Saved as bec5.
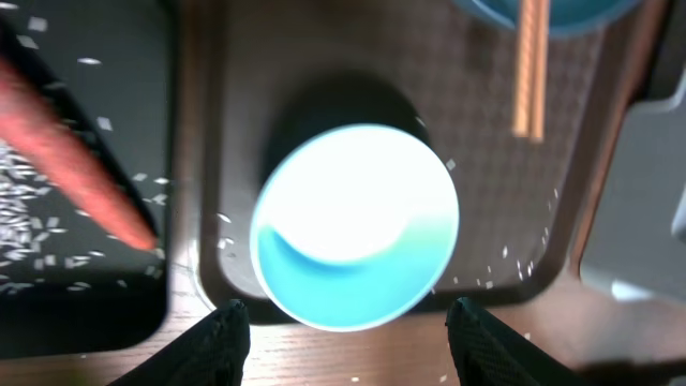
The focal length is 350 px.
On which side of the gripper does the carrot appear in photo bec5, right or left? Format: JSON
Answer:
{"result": "left"}
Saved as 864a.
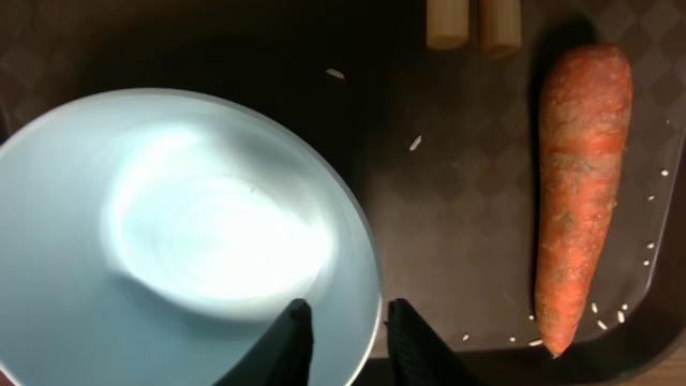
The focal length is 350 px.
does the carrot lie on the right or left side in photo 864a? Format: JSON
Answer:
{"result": "right"}
